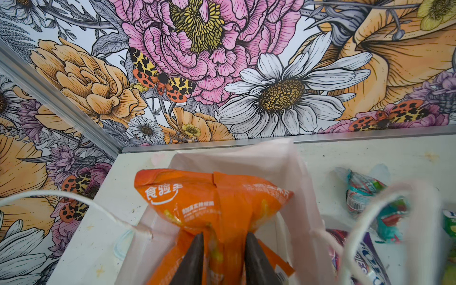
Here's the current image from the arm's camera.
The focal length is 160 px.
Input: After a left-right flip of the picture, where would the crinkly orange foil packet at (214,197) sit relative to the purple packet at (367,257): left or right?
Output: right
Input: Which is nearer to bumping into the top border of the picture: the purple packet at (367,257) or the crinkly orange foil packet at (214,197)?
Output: the crinkly orange foil packet
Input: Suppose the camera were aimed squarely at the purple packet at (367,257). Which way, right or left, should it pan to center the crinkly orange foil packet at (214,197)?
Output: left
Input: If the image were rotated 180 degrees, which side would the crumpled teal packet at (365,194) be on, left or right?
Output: left
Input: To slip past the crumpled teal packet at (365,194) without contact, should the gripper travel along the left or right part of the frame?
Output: left
